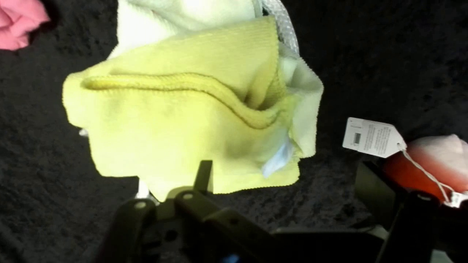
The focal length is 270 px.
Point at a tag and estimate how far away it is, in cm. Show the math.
Location: (373, 137)
Endpoints: (372, 155), (379, 122)
Size in pixels = sqrt((379 - 372)^2 + (155 - 122)^2) = 34 px
Physical size ≈ 3.2 cm
Distance from the camera = focal length * physical size / size in pixels = 270 * 3.2 / 34 = 25.4 cm
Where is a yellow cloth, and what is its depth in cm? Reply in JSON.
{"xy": [176, 127], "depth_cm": 16.8}
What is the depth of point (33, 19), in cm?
21.7
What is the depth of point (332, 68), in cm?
24.5
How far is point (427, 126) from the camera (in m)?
0.264
